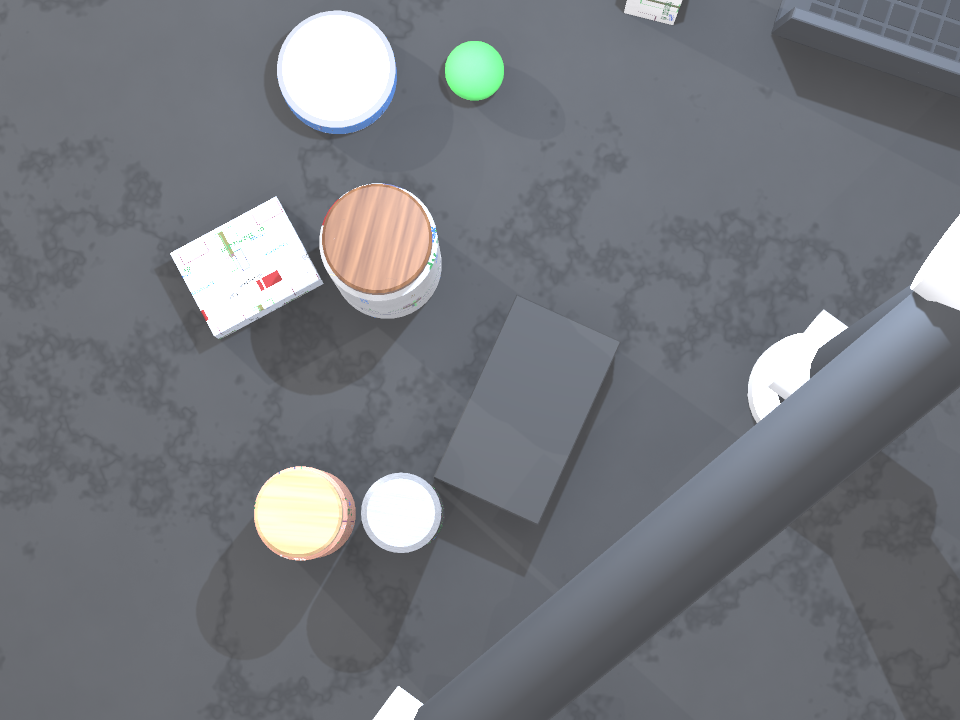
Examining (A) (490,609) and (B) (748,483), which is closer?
(B) (748,483)

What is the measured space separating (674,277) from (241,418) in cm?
33.0

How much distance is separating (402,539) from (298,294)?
22.6 cm

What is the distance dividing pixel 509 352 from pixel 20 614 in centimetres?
40.1

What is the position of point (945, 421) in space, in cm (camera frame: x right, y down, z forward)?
(33.6, 4.4, 157.1)

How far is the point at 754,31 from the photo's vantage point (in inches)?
62.71

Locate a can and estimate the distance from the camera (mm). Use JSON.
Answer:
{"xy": [402, 513], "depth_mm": 1434}

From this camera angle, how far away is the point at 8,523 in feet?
5.146

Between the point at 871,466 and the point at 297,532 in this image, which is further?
the point at 871,466

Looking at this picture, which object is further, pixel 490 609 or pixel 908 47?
pixel 490 609

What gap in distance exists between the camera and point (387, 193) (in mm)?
1430

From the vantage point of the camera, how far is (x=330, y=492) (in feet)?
4.769

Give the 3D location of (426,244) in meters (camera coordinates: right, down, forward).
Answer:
(-0.035, -0.076, 1.428)

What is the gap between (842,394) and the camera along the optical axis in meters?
1.026

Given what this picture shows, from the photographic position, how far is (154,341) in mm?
1578

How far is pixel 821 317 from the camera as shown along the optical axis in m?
1.401

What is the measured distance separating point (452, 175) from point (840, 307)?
297 millimetres

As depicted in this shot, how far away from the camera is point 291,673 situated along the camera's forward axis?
61.41 inches
